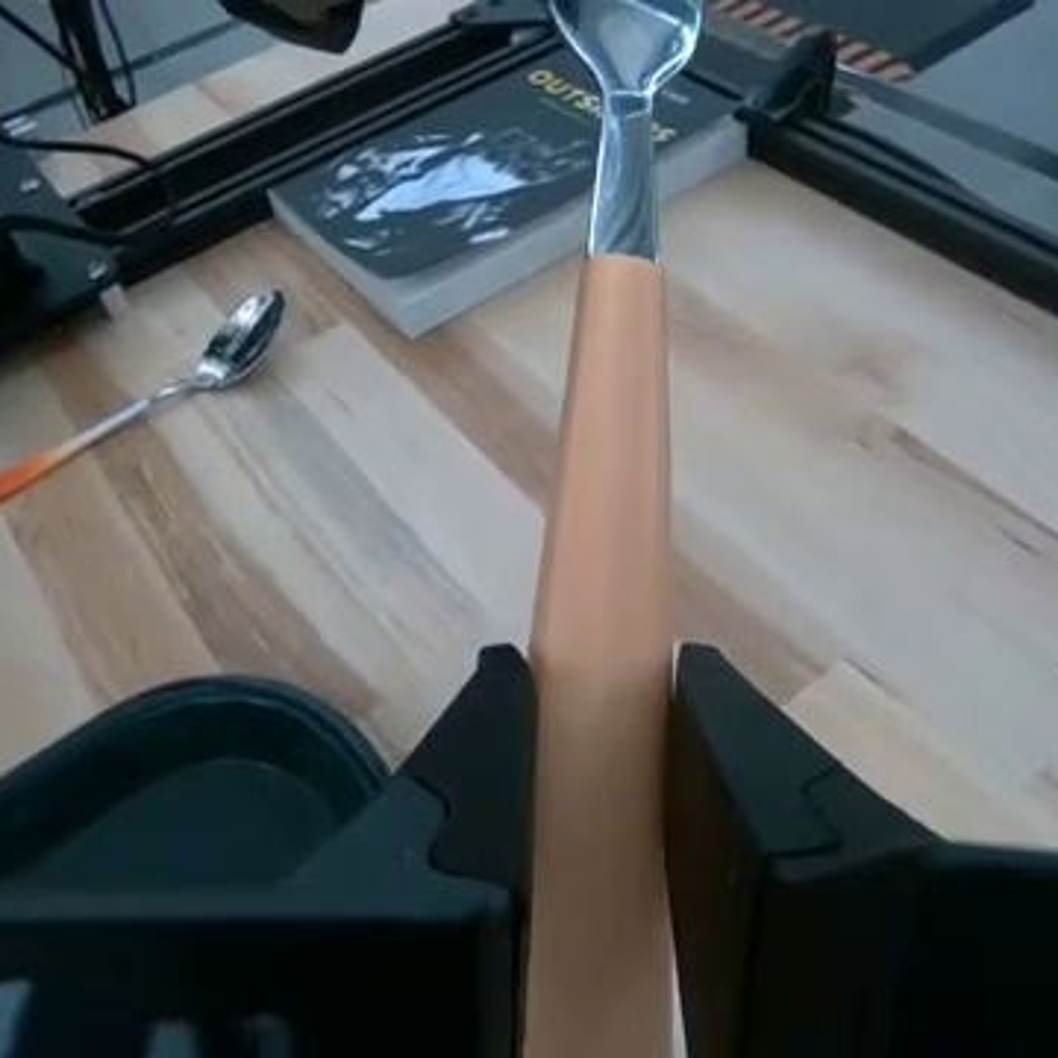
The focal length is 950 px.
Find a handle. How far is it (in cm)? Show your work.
Pixel: (601, 606)
Edges: (533, 656), (671, 657)
Span in the image = sqrt((671 - 533)**2 + (657 - 656)**2) = 138 px
Real span ~ 1.5 cm
Distance = focal length * real span / span in the image = 950 * 1.5 / 138 = 10.3 cm
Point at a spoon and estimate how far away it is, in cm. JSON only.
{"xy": [242, 339], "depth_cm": 44.7}
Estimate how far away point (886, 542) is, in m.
0.344
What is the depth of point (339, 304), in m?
0.476
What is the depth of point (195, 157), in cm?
54.9
